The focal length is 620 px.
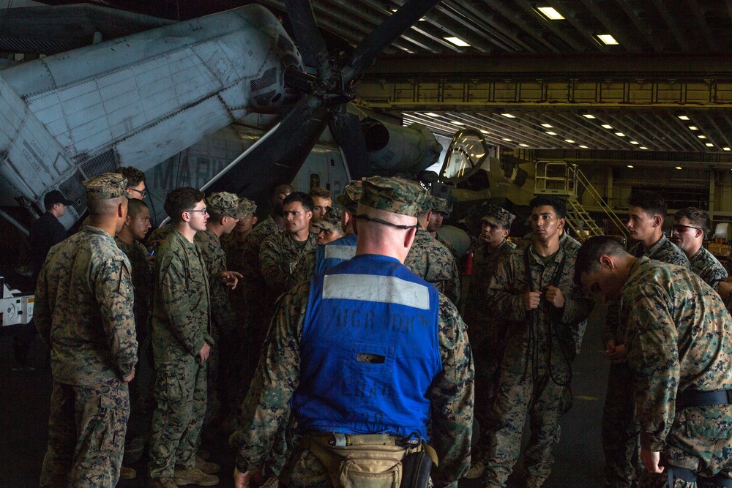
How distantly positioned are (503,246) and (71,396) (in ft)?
10.3

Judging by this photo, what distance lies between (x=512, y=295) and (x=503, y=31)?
10.6 m

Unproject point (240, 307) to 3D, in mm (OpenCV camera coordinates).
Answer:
(-975, 494, 4805)

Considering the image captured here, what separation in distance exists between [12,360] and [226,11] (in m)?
4.55

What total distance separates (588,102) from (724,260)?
795cm

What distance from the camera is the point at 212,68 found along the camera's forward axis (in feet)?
22.6

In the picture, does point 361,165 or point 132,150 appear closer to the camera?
point 132,150

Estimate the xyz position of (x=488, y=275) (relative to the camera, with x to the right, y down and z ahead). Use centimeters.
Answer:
(97, 25, 491)

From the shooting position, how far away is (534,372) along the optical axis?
145 inches

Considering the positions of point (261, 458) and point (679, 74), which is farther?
point (679, 74)

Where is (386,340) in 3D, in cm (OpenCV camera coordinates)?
(6, 26, 169)

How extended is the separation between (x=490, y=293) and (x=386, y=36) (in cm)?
513

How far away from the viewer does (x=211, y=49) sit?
691 centimetres

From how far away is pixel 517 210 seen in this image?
17516 millimetres

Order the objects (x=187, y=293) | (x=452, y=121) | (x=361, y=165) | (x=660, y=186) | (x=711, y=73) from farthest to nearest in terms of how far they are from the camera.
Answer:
(x=660, y=186) → (x=452, y=121) → (x=711, y=73) → (x=361, y=165) → (x=187, y=293)

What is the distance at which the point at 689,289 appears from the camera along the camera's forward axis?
2.38 meters

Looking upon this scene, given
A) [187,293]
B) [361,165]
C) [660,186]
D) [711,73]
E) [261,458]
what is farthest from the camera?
[660,186]

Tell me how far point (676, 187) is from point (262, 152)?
38086 mm

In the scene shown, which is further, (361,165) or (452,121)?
(452,121)

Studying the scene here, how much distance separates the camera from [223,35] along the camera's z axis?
23.2ft

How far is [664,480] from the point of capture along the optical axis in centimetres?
237

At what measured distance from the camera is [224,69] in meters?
7.02

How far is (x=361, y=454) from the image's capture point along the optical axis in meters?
1.67
